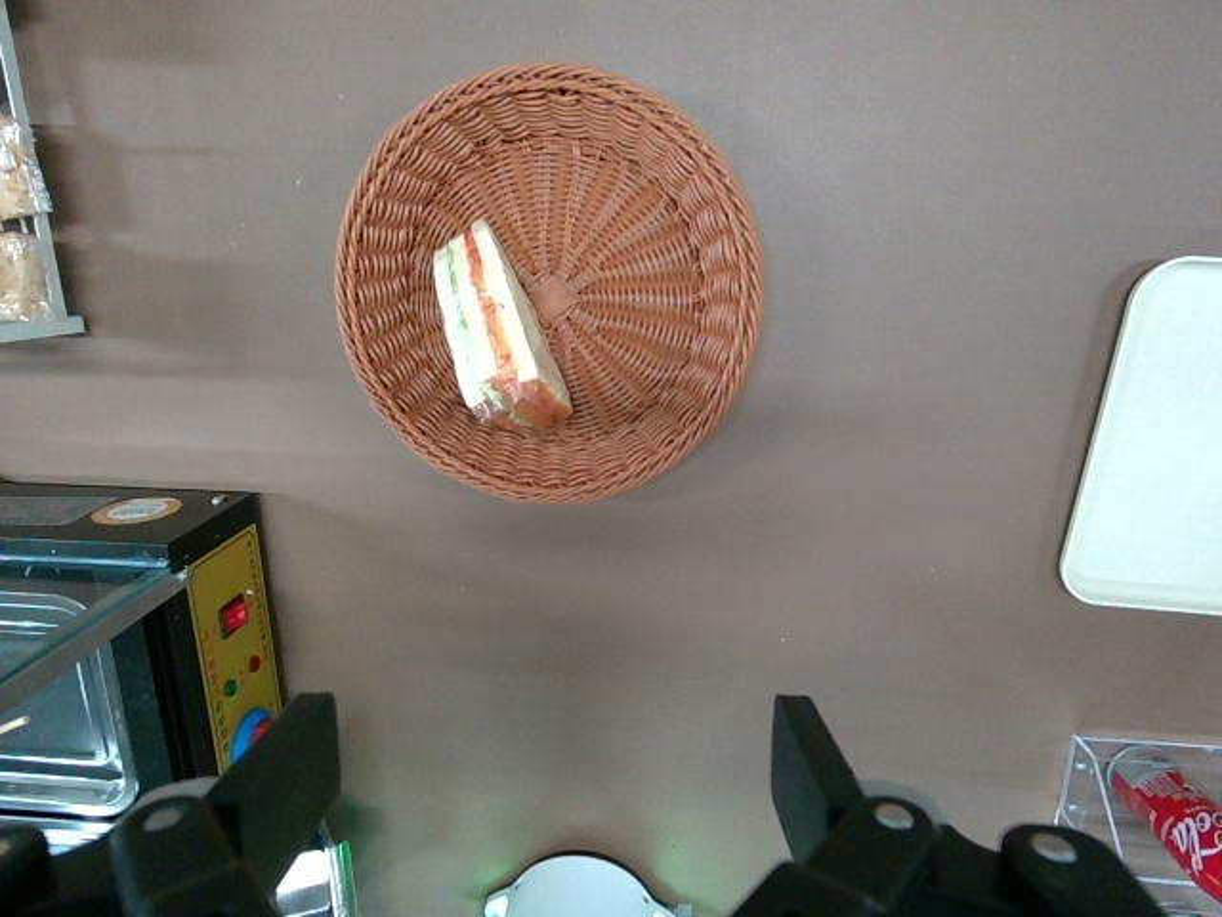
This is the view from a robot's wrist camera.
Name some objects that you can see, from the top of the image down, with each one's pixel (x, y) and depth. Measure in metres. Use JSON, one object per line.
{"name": "round wicker basket", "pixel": [634, 243], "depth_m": 0.532}
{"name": "wrapped sandwich", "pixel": [506, 371], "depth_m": 0.453}
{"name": "white rectangular tray", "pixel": [1146, 524], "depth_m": 0.564}
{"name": "black toaster oven", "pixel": [138, 656], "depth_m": 0.524}
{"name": "metal baking tray", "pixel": [65, 747], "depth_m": 0.596}
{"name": "clear plastic container", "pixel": [1089, 805], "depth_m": 0.637}

